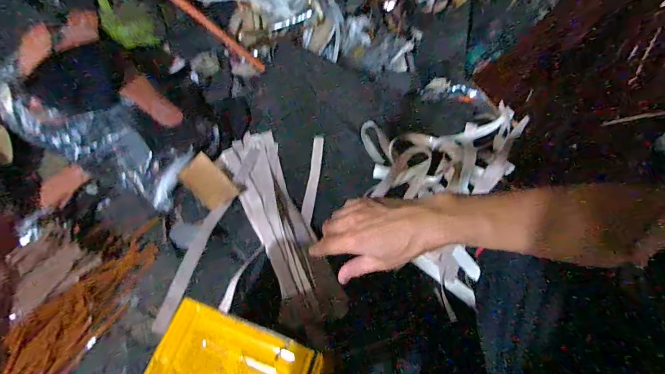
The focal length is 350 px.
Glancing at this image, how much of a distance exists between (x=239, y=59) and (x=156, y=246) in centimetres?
57.3

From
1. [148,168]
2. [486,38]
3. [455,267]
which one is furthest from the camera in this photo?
[486,38]

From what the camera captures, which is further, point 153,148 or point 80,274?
point 153,148

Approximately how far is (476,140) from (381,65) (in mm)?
394

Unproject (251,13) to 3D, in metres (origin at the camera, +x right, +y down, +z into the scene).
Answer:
(-0.246, -0.526, 1.051)

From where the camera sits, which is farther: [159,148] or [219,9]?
[219,9]

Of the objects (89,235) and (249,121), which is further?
(249,121)

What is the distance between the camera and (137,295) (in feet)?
2.632

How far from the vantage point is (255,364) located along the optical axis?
0.450m

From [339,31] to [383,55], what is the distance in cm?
15.4

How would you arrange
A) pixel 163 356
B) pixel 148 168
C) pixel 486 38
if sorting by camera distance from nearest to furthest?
pixel 163 356
pixel 148 168
pixel 486 38

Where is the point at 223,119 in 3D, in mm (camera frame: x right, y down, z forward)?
(-302, -187, 961)

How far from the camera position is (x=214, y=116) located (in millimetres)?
965

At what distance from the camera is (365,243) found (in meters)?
0.373

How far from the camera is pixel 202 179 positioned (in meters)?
0.851

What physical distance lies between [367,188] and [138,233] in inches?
22.82

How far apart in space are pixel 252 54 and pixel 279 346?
2.772 ft

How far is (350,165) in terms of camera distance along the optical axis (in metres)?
0.882

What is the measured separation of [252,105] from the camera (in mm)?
994

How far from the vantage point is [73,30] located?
89.1 cm

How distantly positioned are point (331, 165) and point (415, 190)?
219 mm

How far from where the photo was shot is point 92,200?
85.3cm

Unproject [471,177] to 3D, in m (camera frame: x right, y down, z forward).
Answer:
(0.329, -0.022, 0.817)
